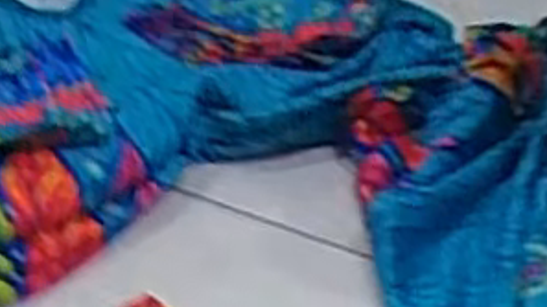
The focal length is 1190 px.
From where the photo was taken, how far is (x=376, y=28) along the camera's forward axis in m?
1.023

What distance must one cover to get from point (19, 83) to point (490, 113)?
15.26 inches

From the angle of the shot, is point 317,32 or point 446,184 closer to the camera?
point 446,184

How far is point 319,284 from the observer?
819 mm

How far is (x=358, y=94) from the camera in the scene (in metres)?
0.972

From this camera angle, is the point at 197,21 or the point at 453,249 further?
the point at 197,21

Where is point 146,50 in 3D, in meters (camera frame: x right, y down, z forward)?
(-0.103, -0.084, 0.968)

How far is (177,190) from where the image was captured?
2.827 feet

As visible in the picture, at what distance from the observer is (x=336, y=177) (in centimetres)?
92.8

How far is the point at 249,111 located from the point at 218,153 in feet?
0.133

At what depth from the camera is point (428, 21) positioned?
1.056 m

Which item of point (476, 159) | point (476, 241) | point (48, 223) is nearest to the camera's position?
point (48, 223)

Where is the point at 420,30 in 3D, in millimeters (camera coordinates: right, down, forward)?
(127, -107, 1037)

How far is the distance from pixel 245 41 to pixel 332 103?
4.09 inches

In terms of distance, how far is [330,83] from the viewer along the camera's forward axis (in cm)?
96.7

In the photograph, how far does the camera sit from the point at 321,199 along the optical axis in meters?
0.898

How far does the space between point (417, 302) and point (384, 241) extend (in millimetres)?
56

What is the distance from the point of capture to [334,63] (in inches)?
38.94

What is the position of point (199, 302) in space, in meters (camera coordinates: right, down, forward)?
(-0.049, 0.099, 0.788)

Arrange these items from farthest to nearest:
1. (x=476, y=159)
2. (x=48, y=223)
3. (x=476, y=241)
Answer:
(x=476, y=159), (x=476, y=241), (x=48, y=223)

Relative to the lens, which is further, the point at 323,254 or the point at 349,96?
the point at 349,96

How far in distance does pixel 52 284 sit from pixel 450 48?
446mm

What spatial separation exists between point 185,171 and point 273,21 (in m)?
0.225
